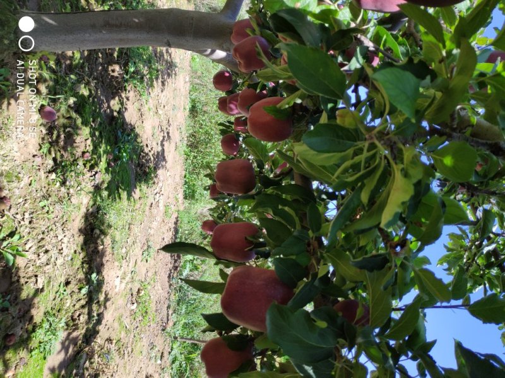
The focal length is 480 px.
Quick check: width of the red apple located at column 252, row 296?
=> 7.7 centimetres
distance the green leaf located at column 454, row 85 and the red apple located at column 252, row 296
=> 31.1 centimetres
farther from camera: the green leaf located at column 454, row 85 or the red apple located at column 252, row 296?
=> the red apple
